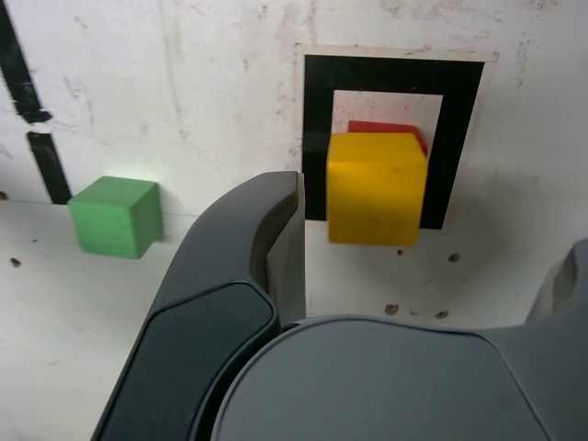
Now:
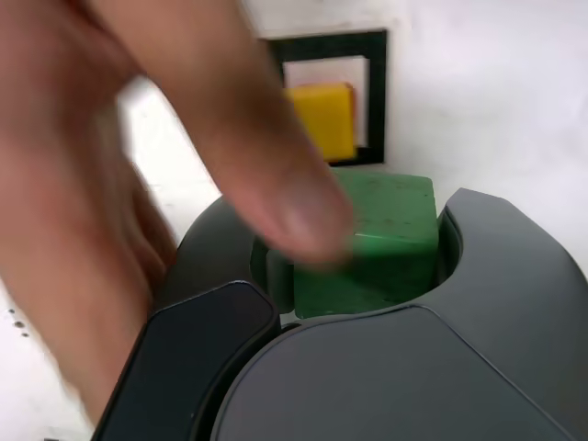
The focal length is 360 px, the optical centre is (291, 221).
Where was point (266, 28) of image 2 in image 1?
[318, 41]
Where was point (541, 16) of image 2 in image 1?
out of view
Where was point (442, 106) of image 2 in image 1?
[534, 172]
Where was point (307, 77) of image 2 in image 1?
[362, 112]
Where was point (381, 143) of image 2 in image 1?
[443, 207]
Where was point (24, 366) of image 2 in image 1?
out of view
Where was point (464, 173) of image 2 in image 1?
[542, 255]
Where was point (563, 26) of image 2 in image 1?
out of view
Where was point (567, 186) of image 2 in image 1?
out of view
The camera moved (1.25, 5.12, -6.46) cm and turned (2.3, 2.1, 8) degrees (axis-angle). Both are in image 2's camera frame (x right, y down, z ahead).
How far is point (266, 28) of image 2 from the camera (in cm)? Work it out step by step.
Same point in image 1: (318, 41)
Lens distortion: small
Without the rotation = (318, 41) rotated by (-2.3, -2.1, -8) degrees = (281, 58)
Parallax in y = 58 - 28 = 30 px
Pixels from centre = 58 - 221 = -163 px
Depth = (focal length * move down - pixels from centre * move ahead) / parallax = (360 * 5.12 - (-163) * (-6.46)) / 30 = (1843.2 - 1052.98) / 30 = 790.22 / 30 = 26.3 cm
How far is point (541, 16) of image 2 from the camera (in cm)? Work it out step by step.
Same point in image 1: out of view, so can't triangulate
Depth by eye ≈ 24.8 cm
